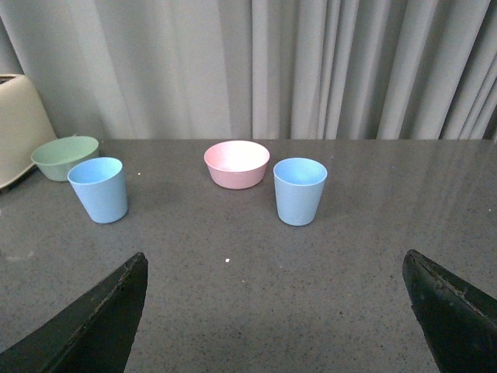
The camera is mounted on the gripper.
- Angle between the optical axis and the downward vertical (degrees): 57 deg
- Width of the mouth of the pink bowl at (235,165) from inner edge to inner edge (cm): 11cm
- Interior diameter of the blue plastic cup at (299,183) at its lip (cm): 7cm
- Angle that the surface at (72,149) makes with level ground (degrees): 42 deg
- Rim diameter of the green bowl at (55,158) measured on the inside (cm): 11cm
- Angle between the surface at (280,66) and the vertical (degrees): 4 deg
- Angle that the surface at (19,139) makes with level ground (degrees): 87 deg
